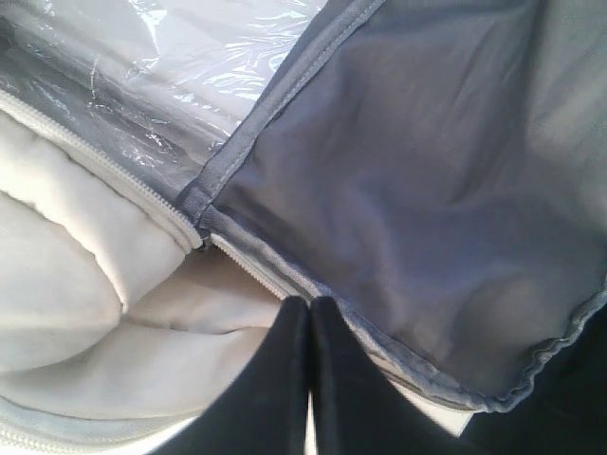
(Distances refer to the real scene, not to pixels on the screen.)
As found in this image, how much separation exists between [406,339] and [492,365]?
0.240 feet

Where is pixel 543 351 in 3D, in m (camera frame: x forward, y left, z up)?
(0.265, -0.136, -0.081)

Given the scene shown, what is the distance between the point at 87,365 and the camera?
0.15m

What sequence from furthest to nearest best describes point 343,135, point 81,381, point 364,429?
point 343,135 → point 81,381 → point 364,429

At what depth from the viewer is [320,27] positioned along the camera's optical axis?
0.22 m

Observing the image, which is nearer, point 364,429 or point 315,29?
point 364,429

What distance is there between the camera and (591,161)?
0.913ft

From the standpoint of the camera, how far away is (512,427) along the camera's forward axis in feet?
1.35

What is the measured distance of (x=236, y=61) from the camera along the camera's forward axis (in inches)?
10.45

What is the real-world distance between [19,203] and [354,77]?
14.3cm

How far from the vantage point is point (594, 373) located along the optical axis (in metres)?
0.40

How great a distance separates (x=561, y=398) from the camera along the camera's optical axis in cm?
41.4

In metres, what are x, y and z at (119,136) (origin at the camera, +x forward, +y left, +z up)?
(0.262, 0.102, 0.039)

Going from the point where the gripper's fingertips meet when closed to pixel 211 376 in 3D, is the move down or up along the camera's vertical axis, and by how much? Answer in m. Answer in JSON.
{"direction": "down", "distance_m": 0.031}

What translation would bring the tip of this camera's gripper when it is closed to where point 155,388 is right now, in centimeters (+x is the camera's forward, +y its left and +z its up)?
(4.0, 5.2, -3.0)

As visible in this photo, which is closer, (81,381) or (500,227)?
(81,381)

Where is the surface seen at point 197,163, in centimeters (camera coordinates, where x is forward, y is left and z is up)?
(25.9, 5.8, 2.4)

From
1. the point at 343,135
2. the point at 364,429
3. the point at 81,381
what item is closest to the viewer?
the point at 364,429

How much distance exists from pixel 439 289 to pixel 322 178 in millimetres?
76

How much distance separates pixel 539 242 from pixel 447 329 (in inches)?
3.38

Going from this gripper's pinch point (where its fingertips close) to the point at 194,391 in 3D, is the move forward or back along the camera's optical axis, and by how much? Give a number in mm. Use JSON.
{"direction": "forward", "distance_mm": 48}

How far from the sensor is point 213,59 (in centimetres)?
26.6

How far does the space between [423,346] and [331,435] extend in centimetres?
16.1

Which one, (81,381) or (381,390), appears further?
(81,381)

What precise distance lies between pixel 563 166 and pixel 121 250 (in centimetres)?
25.0

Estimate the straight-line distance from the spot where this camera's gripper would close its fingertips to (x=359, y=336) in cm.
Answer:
8.4

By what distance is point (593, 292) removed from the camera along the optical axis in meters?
0.28
